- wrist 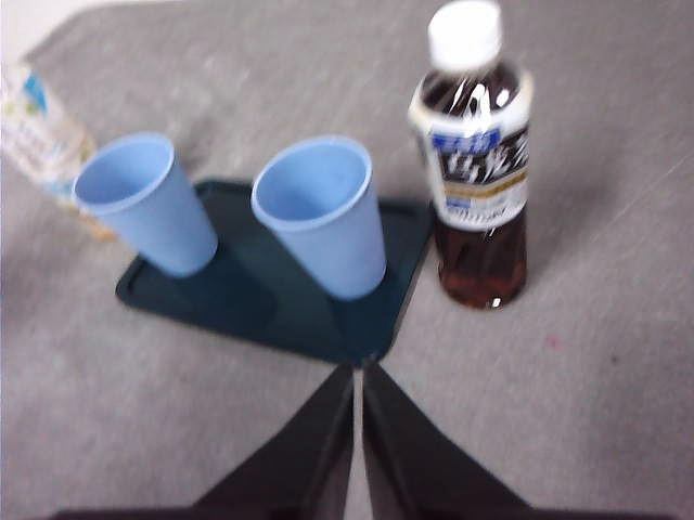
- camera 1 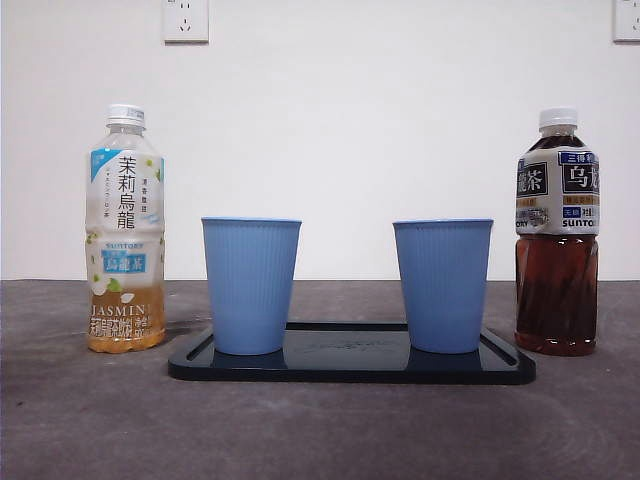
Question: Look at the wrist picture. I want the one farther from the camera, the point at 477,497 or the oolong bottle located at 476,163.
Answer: oolong bottle located at 476,163

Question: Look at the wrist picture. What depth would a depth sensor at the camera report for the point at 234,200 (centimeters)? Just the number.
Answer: 48.9

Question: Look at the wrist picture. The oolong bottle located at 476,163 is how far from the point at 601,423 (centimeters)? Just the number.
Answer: 18.0

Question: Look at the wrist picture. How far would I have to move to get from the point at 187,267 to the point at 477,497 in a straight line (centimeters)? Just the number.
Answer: 40.4

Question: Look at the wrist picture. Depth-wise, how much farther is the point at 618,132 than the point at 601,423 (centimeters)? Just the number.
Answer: 12.7

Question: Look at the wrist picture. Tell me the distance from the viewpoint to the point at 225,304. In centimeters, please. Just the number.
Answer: 41.5

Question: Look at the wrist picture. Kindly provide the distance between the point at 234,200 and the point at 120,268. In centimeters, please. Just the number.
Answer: 12.6

